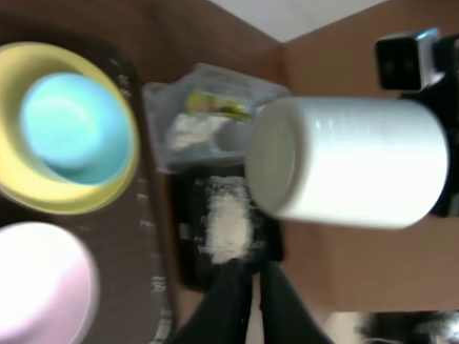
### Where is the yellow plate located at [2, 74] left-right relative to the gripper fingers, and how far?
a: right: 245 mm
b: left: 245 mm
b

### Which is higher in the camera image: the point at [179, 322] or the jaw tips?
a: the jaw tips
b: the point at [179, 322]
a

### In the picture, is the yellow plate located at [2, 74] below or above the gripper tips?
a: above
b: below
a

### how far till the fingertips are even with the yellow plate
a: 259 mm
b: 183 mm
a

